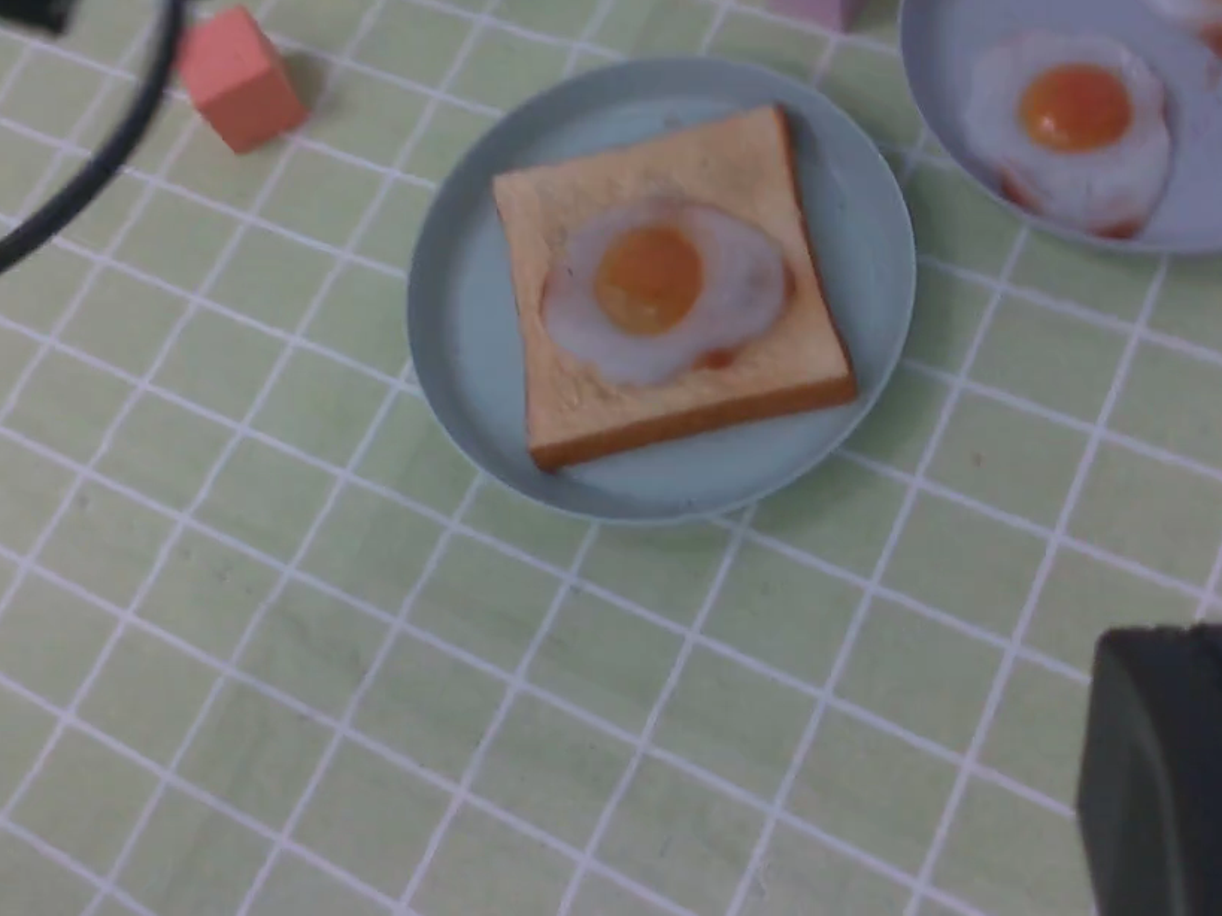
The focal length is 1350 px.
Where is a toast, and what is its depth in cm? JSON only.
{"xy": [725, 160], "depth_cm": 50.0}
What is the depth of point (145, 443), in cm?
52.2
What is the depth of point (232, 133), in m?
0.554
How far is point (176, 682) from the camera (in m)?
0.481
